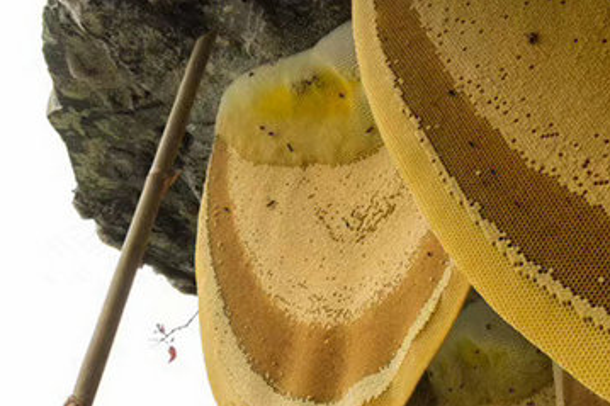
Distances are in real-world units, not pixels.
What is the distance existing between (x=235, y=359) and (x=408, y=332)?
2.29 feet

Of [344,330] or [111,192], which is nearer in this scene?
[344,330]

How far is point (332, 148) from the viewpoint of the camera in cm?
275

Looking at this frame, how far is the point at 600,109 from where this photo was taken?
180 centimetres

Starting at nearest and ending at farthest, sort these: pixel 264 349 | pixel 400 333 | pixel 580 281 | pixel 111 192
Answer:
pixel 580 281, pixel 400 333, pixel 264 349, pixel 111 192

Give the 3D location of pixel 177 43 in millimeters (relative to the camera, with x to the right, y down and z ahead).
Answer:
(-417, -530, 3144)

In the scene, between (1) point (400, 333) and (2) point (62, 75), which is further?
(2) point (62, 75)

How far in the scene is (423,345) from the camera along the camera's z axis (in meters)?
2.15

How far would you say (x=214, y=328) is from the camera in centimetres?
279

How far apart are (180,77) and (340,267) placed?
3.68 feet

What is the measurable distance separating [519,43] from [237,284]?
49.1 inches

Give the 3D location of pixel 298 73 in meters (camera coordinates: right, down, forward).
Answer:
(-0.02, -0.40, 2.84)

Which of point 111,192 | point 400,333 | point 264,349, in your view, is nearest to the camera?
point 400,333

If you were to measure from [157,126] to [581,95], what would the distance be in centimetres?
213

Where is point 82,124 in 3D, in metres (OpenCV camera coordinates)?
(-0.85, -0.30, 3.68)

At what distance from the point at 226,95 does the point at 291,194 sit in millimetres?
449

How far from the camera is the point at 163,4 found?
3.01m

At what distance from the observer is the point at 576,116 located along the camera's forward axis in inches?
71.3

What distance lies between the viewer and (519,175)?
1.78 metres

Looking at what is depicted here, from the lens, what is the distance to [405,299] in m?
2.25

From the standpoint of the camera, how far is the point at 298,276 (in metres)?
2.66

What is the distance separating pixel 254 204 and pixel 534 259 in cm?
131

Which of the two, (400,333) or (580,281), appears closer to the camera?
(580,281)
